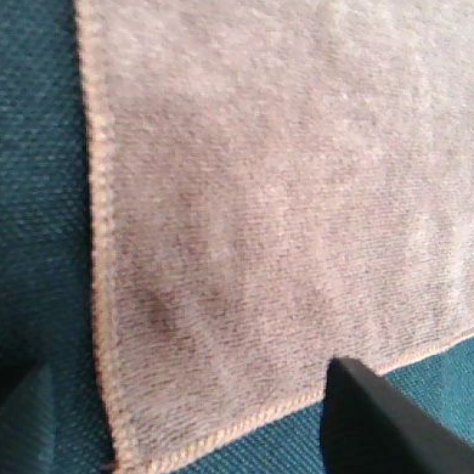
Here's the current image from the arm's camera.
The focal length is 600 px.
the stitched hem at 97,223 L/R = left
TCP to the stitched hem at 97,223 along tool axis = 1.8 centimetres
